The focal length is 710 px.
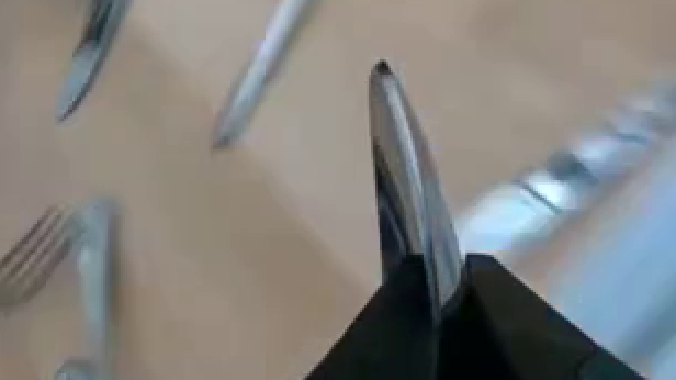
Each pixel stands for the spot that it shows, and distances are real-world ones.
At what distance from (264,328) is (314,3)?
15.5cm

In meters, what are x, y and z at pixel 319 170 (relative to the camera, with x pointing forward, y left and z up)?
(0.310, 0.008, 0.009)

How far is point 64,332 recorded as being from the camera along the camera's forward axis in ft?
1.116

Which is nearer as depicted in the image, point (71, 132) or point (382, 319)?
point (382, 319)

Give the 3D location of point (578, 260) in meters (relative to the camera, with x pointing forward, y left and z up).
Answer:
(0.250, -0.085, -0.025)

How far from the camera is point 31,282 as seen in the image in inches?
14.17

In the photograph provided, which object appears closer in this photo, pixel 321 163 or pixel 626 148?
pixel 626 148

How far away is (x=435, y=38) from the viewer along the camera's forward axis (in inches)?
12.07

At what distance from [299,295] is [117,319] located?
9.3cm

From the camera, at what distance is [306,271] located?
0.297 metres

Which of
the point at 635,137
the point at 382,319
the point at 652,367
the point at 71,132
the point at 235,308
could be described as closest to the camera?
the point at 382,319

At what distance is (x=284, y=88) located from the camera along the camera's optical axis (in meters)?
0.333

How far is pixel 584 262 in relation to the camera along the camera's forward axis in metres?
0.248

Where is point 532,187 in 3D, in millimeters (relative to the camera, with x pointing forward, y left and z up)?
(265, -73, 1)

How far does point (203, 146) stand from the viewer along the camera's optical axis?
13.50 inches

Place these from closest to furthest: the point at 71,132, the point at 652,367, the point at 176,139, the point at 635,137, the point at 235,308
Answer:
1. the point at 652,367
2. the point at 635,137
3. the point at 235,308
4. the point at 176,139
5. the point at 71,132

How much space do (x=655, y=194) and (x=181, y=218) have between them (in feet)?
0.670

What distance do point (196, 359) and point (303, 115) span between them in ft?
0.377

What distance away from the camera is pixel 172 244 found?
331mm

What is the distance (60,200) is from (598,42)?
271 mm

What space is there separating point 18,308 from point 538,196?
25.5cm

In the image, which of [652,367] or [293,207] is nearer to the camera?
[652,367]

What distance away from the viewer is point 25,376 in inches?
13.43
